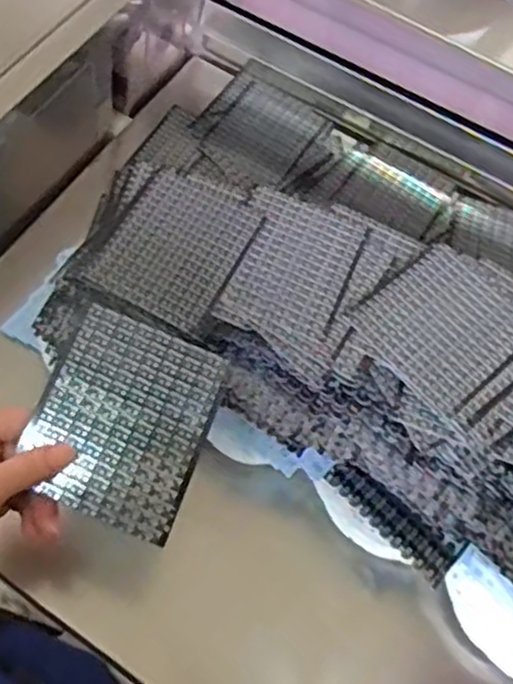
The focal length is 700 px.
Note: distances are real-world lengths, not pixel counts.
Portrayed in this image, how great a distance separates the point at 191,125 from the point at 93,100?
5.20 inches

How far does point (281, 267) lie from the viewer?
561 millimetres

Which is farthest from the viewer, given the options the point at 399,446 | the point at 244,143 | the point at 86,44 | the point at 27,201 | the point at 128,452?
the point at 244,143

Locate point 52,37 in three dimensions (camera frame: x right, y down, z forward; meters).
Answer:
(-0.186, -0.277, 0.596)

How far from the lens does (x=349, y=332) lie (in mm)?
542

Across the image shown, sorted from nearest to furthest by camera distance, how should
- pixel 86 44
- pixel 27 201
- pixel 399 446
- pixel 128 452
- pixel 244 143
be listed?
pixel 128 452, pixel 399 446, pixel 86 44, pixel 27 201, pixel 244 143

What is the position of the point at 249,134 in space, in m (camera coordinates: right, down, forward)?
(-0.008, -0.239, 0.788)

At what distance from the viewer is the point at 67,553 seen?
0.705 metres

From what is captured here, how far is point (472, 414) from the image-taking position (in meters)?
0.529

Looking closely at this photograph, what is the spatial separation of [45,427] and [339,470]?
0.246 m

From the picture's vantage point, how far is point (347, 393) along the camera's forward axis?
548 millimetres

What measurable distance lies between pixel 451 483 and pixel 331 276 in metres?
0.171

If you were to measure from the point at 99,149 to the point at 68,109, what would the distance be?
105 millimetres

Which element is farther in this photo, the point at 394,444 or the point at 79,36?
the point at 79,36

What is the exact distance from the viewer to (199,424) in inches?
17.55

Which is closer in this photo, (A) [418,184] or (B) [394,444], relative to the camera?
(B) [394,444]

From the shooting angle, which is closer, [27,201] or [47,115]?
[47,115]

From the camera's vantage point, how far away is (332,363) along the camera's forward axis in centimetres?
53.2

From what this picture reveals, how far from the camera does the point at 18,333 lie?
2.093 ft

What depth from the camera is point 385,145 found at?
2.646 feet

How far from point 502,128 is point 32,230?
0.483m

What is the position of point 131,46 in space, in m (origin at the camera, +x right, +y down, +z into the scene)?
(-0.131, -0.309, 0.695)

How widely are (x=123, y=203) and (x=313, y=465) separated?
26.7 centimetres
